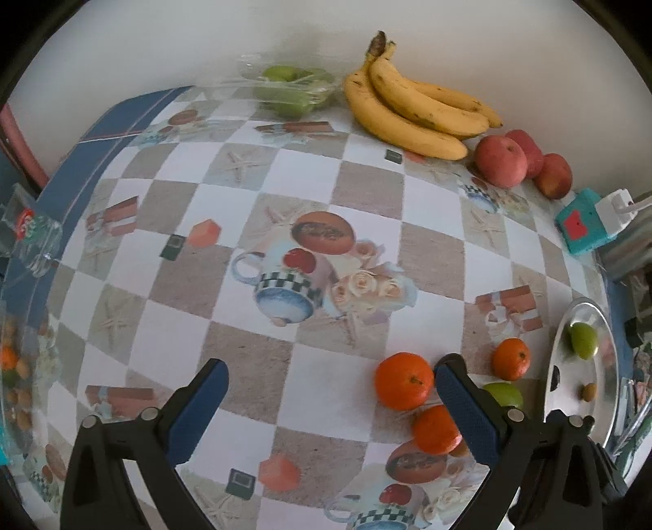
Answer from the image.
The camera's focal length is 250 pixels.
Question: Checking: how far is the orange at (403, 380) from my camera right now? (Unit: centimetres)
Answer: 14.4

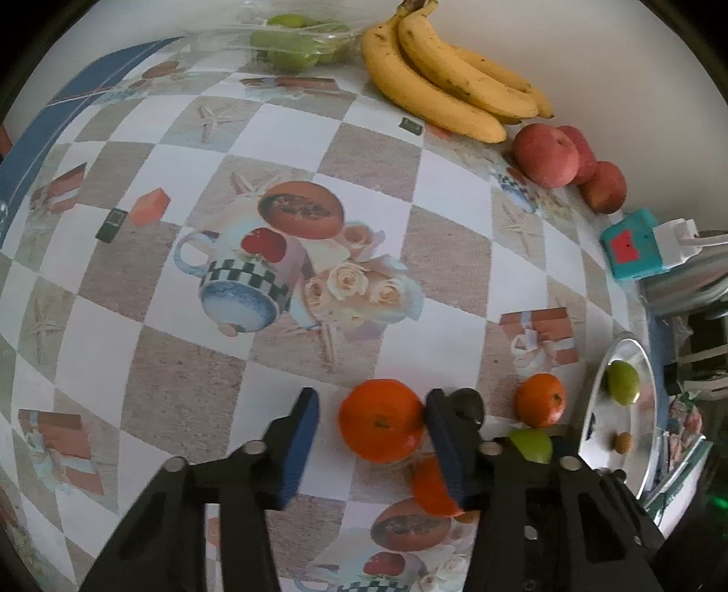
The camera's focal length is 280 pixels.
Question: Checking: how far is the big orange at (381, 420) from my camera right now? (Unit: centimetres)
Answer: 11.4

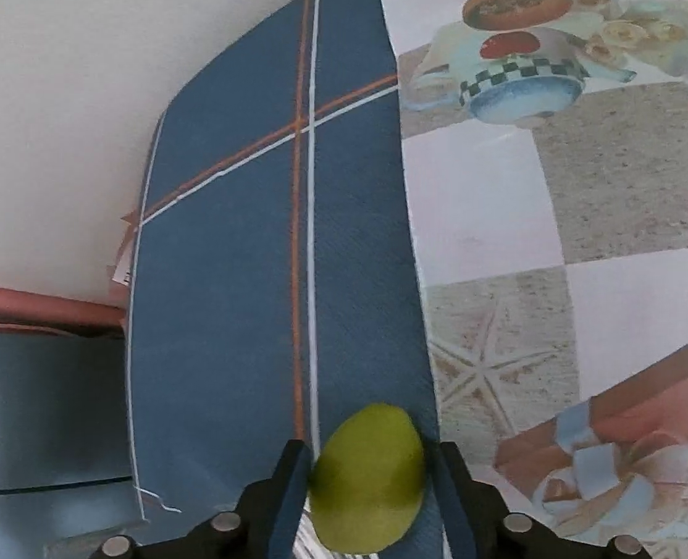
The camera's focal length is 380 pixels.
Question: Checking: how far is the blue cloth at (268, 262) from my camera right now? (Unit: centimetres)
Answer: 18.7

